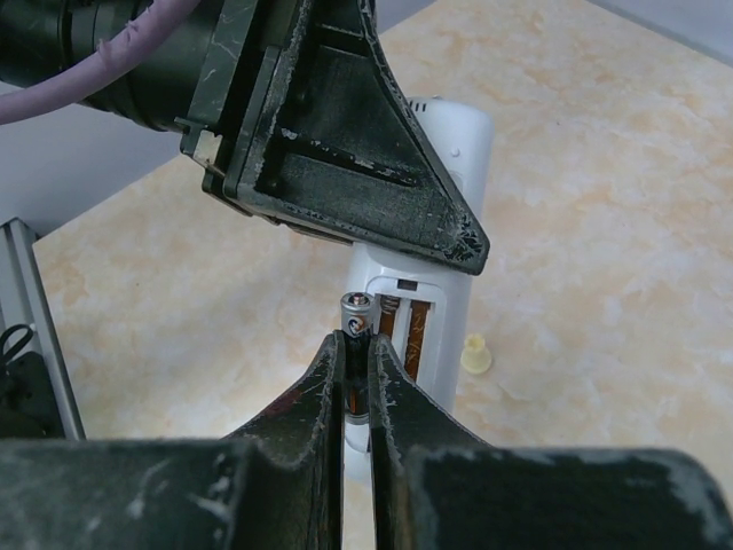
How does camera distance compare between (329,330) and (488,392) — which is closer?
(488,392)

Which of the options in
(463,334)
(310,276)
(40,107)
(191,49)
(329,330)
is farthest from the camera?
(310,276)

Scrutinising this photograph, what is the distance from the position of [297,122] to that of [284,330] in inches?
11.83

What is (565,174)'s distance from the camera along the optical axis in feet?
1.52

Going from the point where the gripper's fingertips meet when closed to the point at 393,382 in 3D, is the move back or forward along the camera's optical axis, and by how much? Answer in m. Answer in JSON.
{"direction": "back", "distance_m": 0.044}

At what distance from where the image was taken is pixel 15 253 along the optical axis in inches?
22.39

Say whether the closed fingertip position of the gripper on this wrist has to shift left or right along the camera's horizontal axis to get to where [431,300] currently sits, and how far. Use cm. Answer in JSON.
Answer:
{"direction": "right", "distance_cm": 2.4}

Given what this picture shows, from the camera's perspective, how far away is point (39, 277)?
0.55 meters

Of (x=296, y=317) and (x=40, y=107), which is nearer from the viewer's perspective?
(x=40, y=107)

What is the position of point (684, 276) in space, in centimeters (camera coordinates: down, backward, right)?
(0.1, -38.6, 25.2)

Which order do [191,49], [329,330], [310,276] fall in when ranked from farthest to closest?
1. [310,276]
2. [329,330]
3. [191,49]

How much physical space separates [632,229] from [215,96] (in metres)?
0.38

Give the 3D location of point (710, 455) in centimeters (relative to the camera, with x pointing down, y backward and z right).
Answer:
(11.9, -31.9, 22.7)

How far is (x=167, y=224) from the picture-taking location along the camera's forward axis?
1.779ft

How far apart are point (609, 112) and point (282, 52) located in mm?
443

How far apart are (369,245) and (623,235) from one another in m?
0.33

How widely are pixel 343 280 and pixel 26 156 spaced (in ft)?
1.32

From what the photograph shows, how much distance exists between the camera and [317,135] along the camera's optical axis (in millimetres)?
162

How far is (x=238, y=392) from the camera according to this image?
0.42m

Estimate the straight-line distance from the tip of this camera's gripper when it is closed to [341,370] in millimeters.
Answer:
32

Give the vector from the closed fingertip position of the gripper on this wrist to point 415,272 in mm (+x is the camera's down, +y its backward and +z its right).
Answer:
(-22, -22, 19)

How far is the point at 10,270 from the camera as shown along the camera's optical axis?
1.821 ft

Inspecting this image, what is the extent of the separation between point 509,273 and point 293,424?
1.195 feet

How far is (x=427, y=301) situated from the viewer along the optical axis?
0.17 meters

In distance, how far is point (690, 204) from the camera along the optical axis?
0.42 m

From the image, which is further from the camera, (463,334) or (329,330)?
(329,330)

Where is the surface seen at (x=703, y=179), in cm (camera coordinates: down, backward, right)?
(-8.4, -42.9, 29.7)
